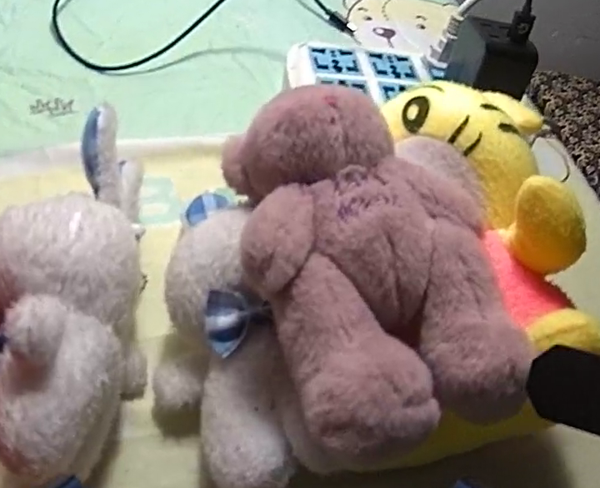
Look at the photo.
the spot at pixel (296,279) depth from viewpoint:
20.6 centimeters
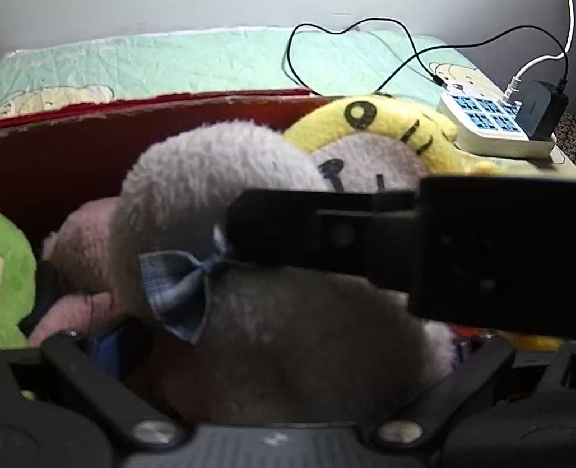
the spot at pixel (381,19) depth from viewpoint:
64.0 centimeters
